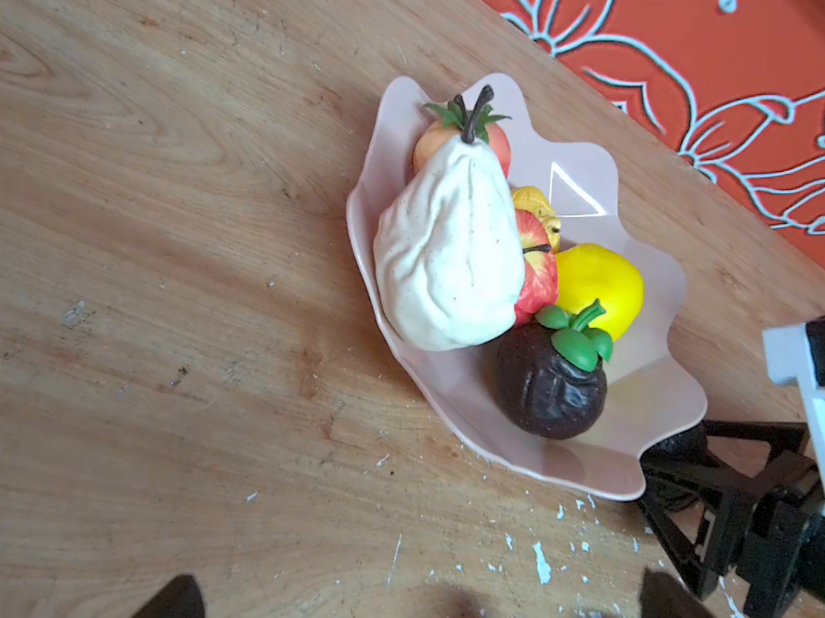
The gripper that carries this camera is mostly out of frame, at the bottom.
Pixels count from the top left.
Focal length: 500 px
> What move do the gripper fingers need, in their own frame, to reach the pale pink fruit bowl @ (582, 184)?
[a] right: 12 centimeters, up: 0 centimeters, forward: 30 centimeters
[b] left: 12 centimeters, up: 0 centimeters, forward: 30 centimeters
a
